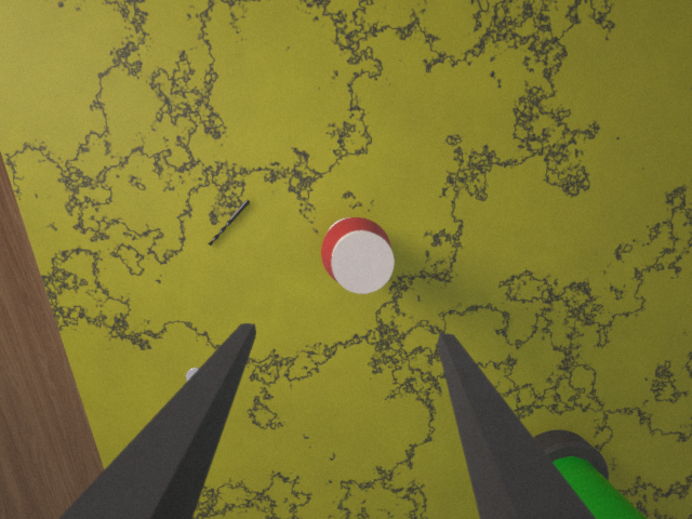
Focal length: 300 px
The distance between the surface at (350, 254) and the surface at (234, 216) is 169 mm.
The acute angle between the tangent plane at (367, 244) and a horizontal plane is 0°.
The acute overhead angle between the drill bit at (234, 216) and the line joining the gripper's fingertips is 50°.
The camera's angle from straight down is 8°.
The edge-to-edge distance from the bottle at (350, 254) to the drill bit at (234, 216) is 75 mm.
